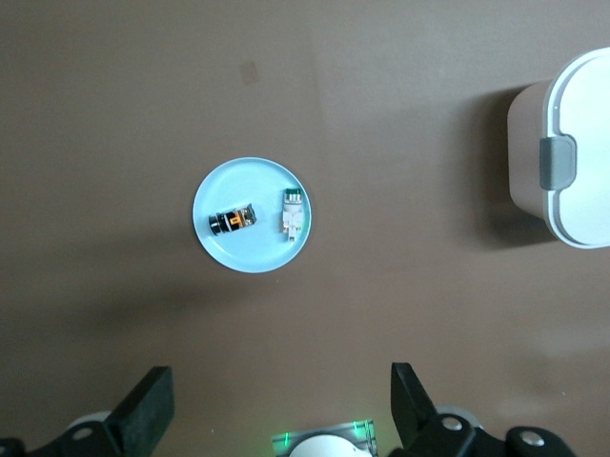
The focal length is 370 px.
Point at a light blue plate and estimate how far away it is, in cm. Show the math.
Position in the image: (257, 248)
Opposite edges: (193, 215), (311, 215)
Span in pixels = 311 - 193 = 118 px
Real span ≈ 18.7 cm
Distance from the camera = focal length · real span / span in pixels = 370 · 18.7 / 118 = 58.6 cm
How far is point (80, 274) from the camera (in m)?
0.611
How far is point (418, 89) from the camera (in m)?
0.560
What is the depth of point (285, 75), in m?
0.549
